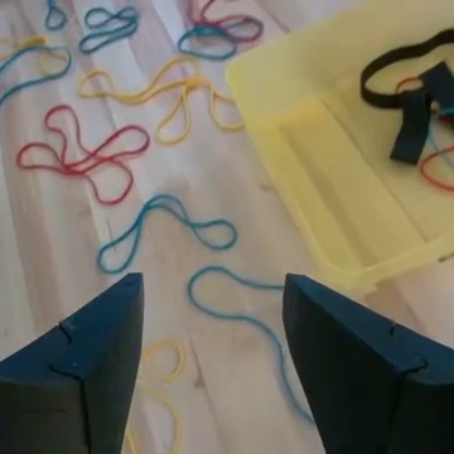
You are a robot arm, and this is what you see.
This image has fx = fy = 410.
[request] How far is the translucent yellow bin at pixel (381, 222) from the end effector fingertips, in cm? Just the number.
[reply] 22.5
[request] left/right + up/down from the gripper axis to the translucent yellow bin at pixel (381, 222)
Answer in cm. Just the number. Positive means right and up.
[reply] [13.1, -4.5]
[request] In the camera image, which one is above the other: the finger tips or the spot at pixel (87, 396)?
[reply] the finger tips
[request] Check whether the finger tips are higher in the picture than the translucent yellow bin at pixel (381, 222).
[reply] no
